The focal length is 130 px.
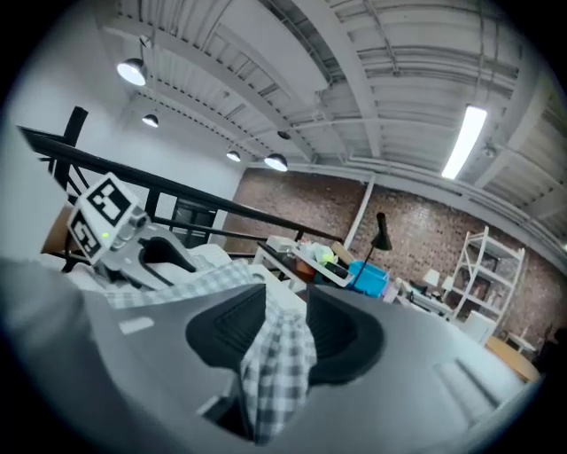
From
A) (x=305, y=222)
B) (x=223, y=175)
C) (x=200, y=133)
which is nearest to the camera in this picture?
(x=305, y=222)

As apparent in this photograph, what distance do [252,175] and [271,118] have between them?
3644 mm

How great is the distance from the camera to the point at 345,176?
115.93 inches

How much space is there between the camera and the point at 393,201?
2207 mm

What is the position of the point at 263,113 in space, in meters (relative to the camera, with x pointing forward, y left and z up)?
(2.215, 0.438, 2.132)

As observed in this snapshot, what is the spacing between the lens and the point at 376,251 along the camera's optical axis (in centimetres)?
224.6

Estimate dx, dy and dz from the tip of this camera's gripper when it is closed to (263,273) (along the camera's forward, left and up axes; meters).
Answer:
(0.474, 0.094, -0.185)

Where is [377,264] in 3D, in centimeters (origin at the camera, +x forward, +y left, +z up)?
(217.7, -175.1, -82.5)

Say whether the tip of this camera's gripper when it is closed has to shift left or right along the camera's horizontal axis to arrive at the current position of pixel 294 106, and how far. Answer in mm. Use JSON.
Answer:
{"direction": "right", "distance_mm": 178}

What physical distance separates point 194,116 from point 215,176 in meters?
2.54

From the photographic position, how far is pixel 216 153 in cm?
495.6

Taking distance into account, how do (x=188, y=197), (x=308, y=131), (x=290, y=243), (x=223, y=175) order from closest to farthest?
1. (x=188, y=197)
2. (x=290, y=243)
3. (x=308, y=131)
4. (x=223, y=175)

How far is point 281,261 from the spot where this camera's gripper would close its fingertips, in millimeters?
800

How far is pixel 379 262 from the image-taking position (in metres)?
2.16

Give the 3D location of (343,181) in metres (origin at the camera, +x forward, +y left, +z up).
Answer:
(3.020, -1.397, 0.969)

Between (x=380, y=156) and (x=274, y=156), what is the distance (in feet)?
6.97

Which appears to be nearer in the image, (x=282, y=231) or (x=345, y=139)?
(x=345, y=139)

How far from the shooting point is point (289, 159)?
4455mm

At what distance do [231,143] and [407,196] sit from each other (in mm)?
6395

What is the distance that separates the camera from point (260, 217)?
107.8 cm

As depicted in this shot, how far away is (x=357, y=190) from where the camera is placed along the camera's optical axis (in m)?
2.76

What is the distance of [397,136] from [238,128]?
4.24m

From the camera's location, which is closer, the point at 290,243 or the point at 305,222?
the point at 290,243

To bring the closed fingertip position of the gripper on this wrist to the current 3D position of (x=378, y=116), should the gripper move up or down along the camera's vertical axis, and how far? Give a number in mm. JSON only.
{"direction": "up", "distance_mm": 1660}

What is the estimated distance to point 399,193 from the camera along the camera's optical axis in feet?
7.07

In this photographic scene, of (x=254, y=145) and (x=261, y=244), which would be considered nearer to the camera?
(x=261, y=244)

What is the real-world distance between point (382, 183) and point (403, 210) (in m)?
0.69
